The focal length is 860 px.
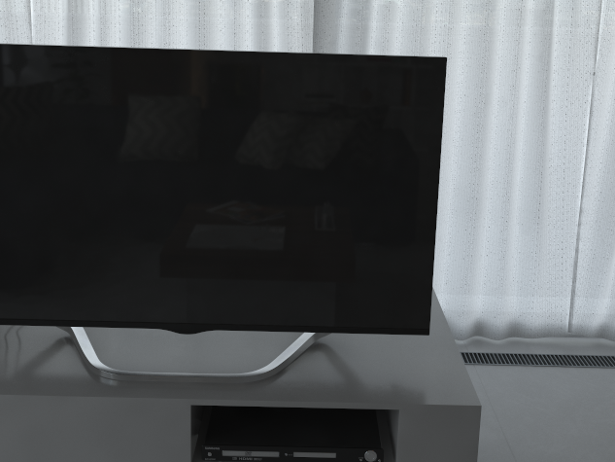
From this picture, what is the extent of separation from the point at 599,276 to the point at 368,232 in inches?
70.0

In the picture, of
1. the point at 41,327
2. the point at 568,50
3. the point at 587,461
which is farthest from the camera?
the point at 568,50

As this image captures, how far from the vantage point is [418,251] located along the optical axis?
2136 millimetres

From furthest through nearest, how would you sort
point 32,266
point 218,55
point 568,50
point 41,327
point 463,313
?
point 463,313 → point 568,50 → point 41,327 → point 32,266 → point 218,55

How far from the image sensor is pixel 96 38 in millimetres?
3333

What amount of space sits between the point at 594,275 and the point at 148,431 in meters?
2.19

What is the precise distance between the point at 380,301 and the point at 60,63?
3.17 feet

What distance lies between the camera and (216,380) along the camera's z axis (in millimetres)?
2099

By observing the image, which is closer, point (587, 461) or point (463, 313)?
point (587, 461)

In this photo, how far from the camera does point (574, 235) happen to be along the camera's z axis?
3513 millimetres

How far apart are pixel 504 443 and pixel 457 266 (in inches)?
34.8

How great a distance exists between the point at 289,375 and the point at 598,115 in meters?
1.90

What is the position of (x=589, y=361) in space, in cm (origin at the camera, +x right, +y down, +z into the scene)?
(113, 52, 348)

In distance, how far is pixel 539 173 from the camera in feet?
11.1

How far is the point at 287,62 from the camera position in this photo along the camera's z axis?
200 centimetres

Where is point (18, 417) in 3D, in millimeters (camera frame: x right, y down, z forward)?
(-670, 431, 2035)

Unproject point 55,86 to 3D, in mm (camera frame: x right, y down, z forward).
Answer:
(-596, -343, 2019)

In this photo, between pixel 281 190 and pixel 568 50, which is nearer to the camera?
pixel 281 190

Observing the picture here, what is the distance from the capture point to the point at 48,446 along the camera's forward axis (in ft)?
6.75

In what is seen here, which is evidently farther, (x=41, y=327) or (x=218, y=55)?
(x=41, y=327)

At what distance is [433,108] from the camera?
6.68ft

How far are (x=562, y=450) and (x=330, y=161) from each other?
4.54 feet

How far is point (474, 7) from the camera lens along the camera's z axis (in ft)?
10.7
